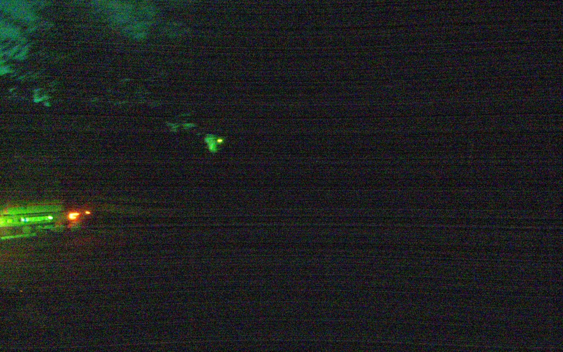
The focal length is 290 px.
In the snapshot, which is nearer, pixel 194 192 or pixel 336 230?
pixel 336 230

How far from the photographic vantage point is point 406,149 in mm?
9373

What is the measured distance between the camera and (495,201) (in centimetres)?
757

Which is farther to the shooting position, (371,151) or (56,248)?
(371,151)

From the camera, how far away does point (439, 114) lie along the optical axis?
26.6ft

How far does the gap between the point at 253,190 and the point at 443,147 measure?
7.25m

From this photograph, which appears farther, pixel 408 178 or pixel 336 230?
pixel 408 178

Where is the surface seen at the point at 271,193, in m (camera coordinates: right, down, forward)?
(-0.48, 0.53, 12.72)

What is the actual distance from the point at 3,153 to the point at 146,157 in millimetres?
10322

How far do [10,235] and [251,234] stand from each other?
19.5 feet

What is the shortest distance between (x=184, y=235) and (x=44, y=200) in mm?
3528

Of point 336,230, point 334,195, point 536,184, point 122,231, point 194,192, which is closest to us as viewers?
point 336,230

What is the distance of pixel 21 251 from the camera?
21.4 ft

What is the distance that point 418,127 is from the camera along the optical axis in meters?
9.22

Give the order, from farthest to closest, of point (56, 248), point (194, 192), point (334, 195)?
1. point (194, 192)
2. point (334, 195)
3. point (56, 248)

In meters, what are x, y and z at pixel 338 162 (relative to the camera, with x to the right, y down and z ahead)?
(1.98, -0.62, 10.06)

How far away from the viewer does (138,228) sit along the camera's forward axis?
937 centimetres

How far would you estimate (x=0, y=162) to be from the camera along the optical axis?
7.39m

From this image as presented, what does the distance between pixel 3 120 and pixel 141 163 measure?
10.7 metres

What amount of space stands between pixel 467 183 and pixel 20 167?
38.0 ft

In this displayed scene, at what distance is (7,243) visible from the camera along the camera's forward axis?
22.9ft

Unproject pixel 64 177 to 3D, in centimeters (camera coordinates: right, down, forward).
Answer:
(-588, -11, 780)

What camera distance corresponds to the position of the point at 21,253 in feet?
20.3
